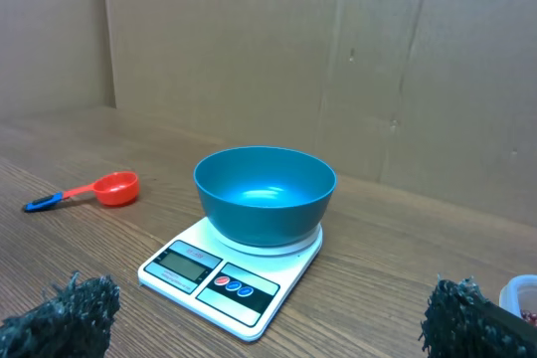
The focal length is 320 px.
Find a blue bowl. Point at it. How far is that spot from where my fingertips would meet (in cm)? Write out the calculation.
Where the fingertips would meet: at (275, 296), depth ~ 9.5 cm
Blue bowl: at (266, 185), depth ~ 46.1 cm
Ahead = object depth - fingertip depth = 46.1 - 9.5 = 36.6 cm
Right of the fingertips ~ -1.4 cm
Down from the fingertips ~ -2.4 cm
Distance = sqrt(ahead**2 + right**2 + down**2) = sqrt(36.6**2 + (-1.4)**2 + (-2.4)**2) = 36.7 cm
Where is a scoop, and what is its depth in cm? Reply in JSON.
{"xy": [115, 187], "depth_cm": 50.2}
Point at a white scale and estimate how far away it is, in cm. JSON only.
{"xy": [231, 279], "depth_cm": 33.3}
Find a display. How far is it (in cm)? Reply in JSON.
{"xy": [175, 263], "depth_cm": 35.1}
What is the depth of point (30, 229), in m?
0.416
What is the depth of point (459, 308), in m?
0.085
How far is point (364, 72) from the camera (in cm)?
58.2
